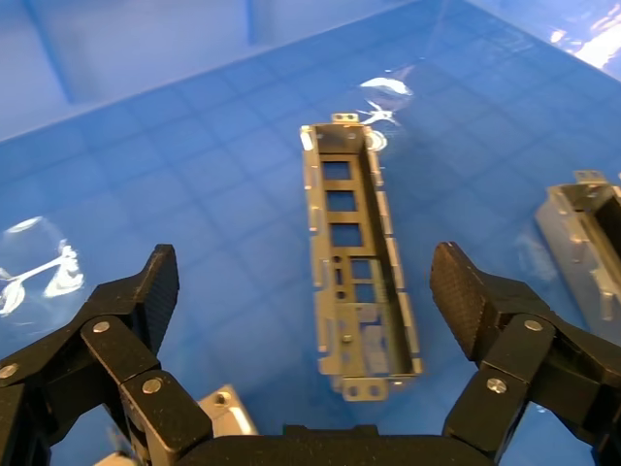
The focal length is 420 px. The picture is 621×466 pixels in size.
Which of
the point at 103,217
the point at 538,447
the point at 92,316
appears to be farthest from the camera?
the point at 103,217

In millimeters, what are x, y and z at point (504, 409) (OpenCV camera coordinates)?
(36, 33, 81)

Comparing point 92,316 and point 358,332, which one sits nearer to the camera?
point 92,316

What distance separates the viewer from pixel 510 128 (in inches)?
10.49

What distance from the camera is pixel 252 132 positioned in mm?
251

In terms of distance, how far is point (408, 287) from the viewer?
0.648 feet

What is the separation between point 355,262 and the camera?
199 millimetres

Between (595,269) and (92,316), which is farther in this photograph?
(595,269)

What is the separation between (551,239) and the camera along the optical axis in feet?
0.68

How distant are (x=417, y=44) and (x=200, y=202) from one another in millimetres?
209

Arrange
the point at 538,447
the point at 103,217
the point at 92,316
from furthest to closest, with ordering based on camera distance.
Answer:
the point at 103,217, the point at 538,447, the point at 92,316

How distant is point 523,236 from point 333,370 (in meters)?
0.13

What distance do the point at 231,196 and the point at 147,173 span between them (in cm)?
5.0

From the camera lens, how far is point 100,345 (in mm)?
96

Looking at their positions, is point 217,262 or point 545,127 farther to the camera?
point 545,127

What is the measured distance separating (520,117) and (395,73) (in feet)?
0.28

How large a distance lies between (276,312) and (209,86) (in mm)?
166

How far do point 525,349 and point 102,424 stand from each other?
0.14 meters

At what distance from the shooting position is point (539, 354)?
9.9 cm

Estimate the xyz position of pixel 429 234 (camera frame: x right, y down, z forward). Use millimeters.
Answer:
(59, 1, 215)

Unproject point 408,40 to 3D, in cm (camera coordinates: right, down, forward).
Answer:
(7.2, -14.3, 32.1)

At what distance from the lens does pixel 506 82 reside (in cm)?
29.5

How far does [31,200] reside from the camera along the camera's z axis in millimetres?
211
